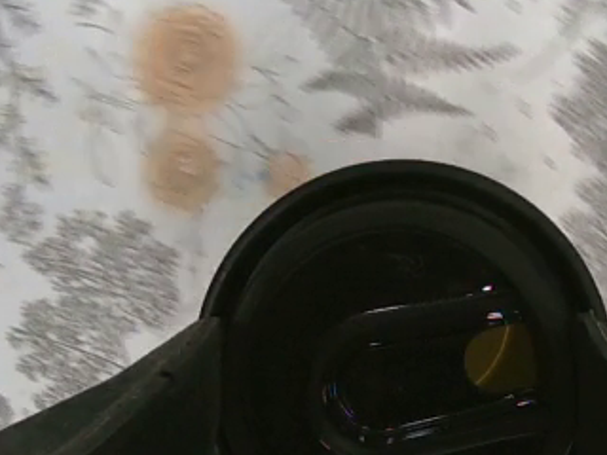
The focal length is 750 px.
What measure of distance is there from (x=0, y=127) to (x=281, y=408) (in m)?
0.195

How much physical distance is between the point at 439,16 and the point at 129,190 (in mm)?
132

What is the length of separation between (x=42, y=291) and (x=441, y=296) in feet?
0.654

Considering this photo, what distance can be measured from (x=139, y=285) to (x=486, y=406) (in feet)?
0.591

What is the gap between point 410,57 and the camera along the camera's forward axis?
0.271 meters

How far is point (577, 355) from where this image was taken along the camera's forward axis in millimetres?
136

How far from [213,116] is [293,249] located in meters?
0.146

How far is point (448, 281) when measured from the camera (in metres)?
0.145

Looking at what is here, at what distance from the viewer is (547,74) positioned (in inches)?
10.38

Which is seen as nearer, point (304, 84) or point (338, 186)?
point (338, 186)

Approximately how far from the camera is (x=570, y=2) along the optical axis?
0.260 metres

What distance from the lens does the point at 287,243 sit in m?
0.149

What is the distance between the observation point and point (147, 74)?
0.286m

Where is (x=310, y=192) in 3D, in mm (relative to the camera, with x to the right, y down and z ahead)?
(2, -7, 154)

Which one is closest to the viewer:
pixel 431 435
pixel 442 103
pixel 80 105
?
pixel 431 435

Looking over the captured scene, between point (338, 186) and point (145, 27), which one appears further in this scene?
point (145, 27)

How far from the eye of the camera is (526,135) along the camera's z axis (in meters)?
0.267

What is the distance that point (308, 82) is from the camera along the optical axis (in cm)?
27.7

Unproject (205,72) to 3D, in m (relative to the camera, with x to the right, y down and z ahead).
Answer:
(-0.035, -0.057, 0.283)

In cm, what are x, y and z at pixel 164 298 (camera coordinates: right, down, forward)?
(-5.2, 2.7, 29.3)

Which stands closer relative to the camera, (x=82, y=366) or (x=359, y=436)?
(x=359, y=436)

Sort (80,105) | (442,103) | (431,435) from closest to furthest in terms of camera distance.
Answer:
(431,435) → (442,103) → (80,105)
